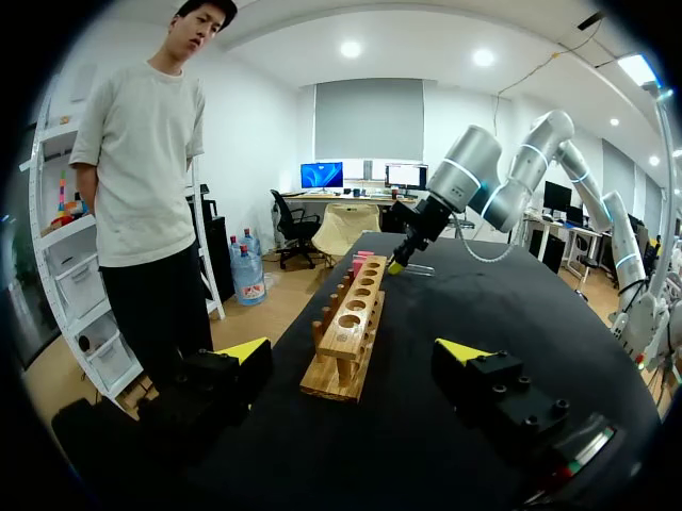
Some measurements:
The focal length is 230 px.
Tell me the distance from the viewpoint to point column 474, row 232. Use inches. 107 in
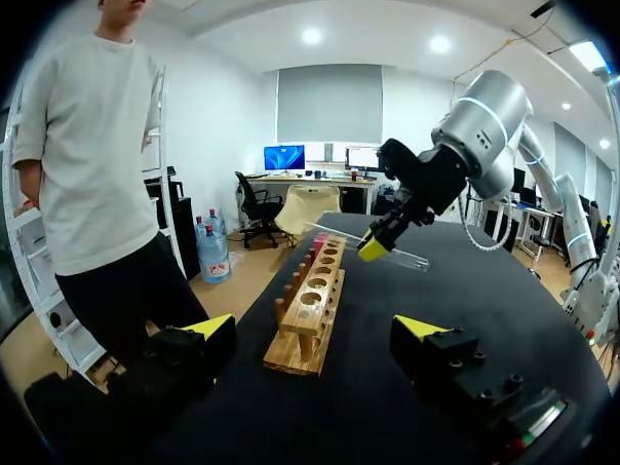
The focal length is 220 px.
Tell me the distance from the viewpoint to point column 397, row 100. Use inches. 94 in
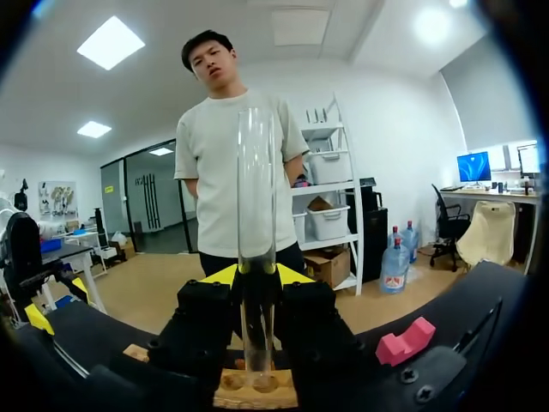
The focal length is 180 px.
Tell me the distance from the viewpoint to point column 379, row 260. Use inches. 55 in
